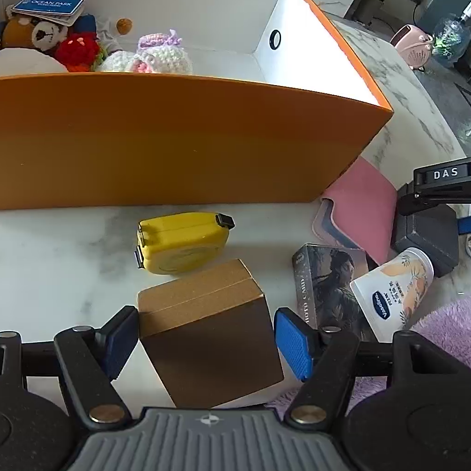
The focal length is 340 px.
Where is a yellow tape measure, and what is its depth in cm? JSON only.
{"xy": [182, 241], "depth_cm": 18.7}
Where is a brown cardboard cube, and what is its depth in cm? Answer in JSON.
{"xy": [208, 338], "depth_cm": 13.0}
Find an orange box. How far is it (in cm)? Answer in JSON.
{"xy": [134, 145], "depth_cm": 18.4}
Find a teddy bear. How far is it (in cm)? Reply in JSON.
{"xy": [33, 32], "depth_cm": 22.4}
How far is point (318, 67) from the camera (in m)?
0.26
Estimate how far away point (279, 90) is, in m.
0.17
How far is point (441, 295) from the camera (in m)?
0.29
